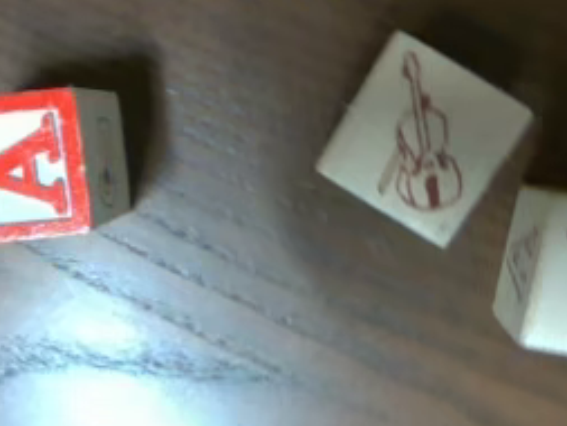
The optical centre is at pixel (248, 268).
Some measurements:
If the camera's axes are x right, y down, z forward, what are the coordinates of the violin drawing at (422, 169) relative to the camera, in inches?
[1.3, -0.7, 5.4]

